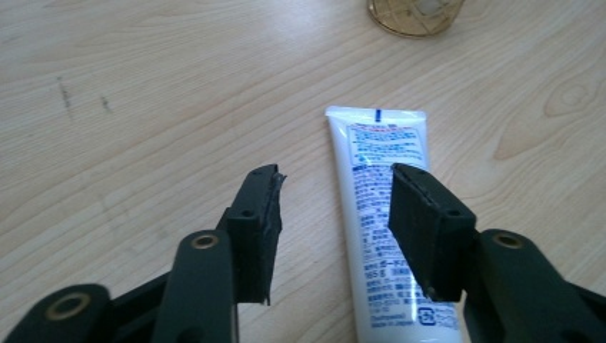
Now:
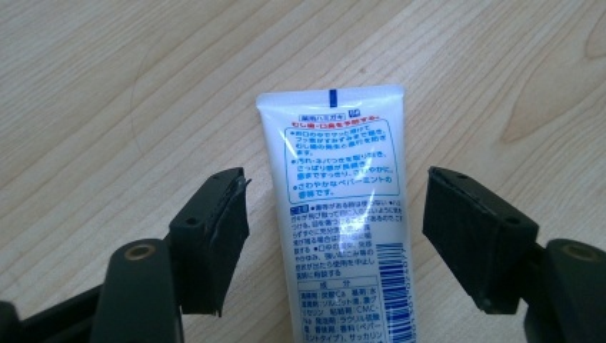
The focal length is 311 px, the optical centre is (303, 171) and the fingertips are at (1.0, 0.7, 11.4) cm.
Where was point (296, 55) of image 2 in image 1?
[352, 91]
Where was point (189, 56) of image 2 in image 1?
[278, 83]
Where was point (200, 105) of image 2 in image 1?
[283, 112]
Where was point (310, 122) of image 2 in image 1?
[363, 126]
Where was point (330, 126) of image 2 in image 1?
[376, 130]
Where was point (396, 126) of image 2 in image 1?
[422, 133]
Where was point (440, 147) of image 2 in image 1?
[451, 157]
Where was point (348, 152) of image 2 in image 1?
[390, 142]
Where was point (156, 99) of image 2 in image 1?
[252, 105]
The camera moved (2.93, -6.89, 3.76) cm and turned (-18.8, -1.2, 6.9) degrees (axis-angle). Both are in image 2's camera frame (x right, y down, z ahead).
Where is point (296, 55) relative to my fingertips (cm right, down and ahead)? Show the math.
In image 1: (352, 91)
Lens distortion: small
With the camera's turn undone = (352, 91) rotated by (18.8, 1.2, -6.9) degrees = (349, -40)
Shift in y = -40 - 55 = -95 px
Pixels from centre = -40 - 171 = -211 px
Depth = (focal length · move down - pixels from centre · move ahead) / shift = (311 · (-6.89) - (-211) · 3.76) / (-95) = (-2142.79 - (-793.36)) / (-95) = -1349.43 / (-95) = 14.2 cm
Right of the camera = (x - centre x) · depth / focal length = (296 - 303) · 14.2 / 311 = -0.3 cm
Down from the camera = (y - centre y) · depth / focal length = (55 - 171) · 14.2 / 311 = -5.3 cm
From the fingertips = (right, down, depth) - fingertips = (-0.3, -5.3, 14.2) - (1.0, 0.7, 11.4) = (-1.3, -6.0, 2.8) cm
Between the fingers? no
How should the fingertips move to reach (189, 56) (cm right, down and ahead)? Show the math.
In image 1: (278, 83)
Lens distortion: small
With the camera's turn undone = (278, 83) rotated by (18.8, 1.2, -6.9) degrees = (262, -39)
Shift in y = -39 - 56 = -95 px
Pixels from centre = -39 - 171 = -210 px
Depth = (focal length · move down - pixels from centre · move ahead) / shift = (311 · (-6.89) - (-210) · 3.76) / (-95) = (-2142.79 - (-789.6)) / (-95) = -1353.19 / (-95) = 14.2 cm
Right of the camera = (x - centre x) · depth / focal length = (189 - 303) · 14.2 / 311 = -5.2 cm
Down from the camera = (y - centre y) · depth / focal length = (56 - 171) · 14.2 / 311 = -5.3 cm
From the fingertips = (right, down, depth) - fingertips = (-5.2, -5.3, 14.2) - (1.0, 0.7, 11.4) = (-6.2, -6.0, 2.8) cm
Between the fingers? no
